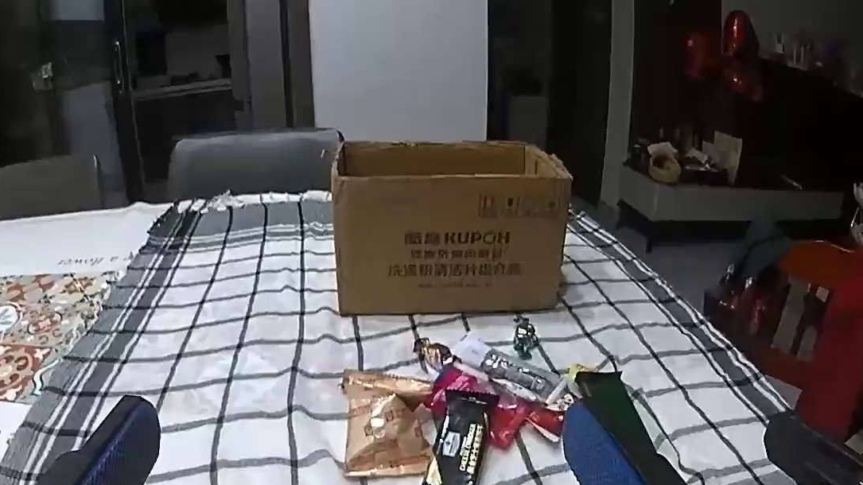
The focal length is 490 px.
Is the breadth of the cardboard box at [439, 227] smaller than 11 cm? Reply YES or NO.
NO
